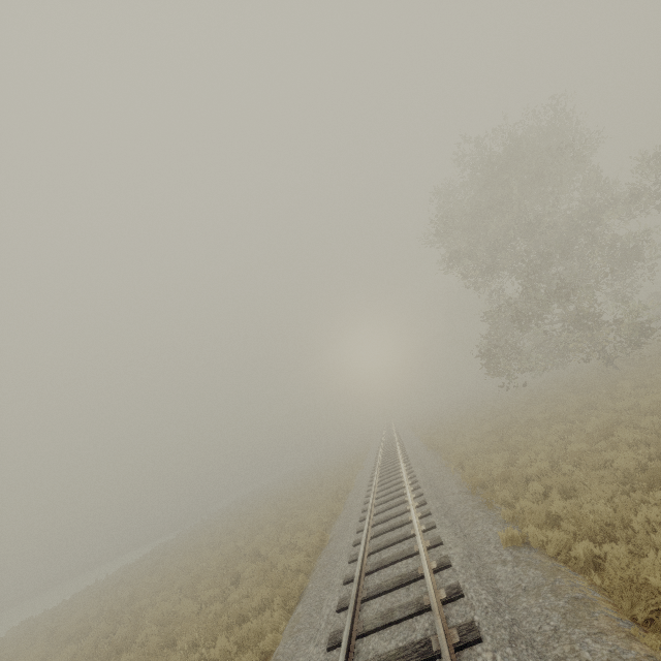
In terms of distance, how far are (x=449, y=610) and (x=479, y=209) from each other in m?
21.3

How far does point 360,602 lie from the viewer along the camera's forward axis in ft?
21.4

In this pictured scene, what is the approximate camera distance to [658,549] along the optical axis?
5285 mm

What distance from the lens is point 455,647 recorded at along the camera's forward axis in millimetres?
4434

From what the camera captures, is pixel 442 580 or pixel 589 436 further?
pixel 589 436

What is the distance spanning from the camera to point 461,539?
24.7 feet

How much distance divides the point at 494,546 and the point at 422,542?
1665mm

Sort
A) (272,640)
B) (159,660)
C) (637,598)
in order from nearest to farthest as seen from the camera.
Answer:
(637,598)
(272,640)
(159,660)

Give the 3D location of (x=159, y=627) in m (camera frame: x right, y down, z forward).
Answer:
(-5.85, 10.16, 11.30)

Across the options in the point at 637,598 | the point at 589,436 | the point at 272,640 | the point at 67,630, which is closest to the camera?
the point at 637,598

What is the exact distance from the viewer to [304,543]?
42.9 ft

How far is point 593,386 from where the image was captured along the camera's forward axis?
1852 cm

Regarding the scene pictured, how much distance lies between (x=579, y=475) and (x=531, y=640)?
6.13 meters

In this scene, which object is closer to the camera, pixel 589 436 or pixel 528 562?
pixel 528 562

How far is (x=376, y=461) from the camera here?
79.6 feet

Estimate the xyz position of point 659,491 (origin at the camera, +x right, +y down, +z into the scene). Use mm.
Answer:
(6197, 3026, 6227)

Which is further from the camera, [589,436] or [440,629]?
[589,436]

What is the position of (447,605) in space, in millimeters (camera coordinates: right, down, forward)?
(1918, 4502, 5406)

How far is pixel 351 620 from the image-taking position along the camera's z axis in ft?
18.9
